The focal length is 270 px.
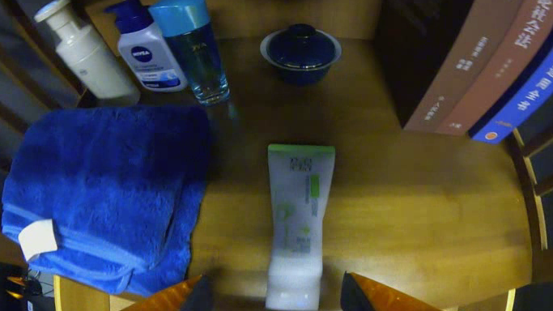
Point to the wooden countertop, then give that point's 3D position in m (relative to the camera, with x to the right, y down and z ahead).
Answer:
(425, 215), at (0.125, 0.055, 0.192)

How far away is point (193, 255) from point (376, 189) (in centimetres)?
16.2

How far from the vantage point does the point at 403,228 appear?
188 mm

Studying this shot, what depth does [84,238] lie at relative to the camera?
0.466ft

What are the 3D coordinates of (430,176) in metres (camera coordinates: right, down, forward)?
(0.137, 0.019, 0.208)

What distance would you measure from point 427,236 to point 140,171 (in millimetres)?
227

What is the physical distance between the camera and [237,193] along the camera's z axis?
215mm

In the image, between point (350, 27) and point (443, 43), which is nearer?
point (443, 43)

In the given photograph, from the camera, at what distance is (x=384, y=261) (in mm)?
177

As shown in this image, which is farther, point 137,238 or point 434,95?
point 434,95

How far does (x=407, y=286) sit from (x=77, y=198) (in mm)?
265

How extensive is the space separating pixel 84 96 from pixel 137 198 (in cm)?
24.2

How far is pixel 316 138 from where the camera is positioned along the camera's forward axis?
0.771 feet

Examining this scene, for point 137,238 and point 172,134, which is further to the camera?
point 172,134

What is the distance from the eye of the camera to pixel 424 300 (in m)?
0.156

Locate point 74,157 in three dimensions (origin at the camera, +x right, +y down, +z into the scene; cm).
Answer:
(-16.2, -0.2, 16.7)

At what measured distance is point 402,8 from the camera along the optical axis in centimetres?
18.9

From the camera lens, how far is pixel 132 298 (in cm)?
17.2

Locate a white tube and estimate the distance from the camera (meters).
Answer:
(299, 223), 0.187 meters
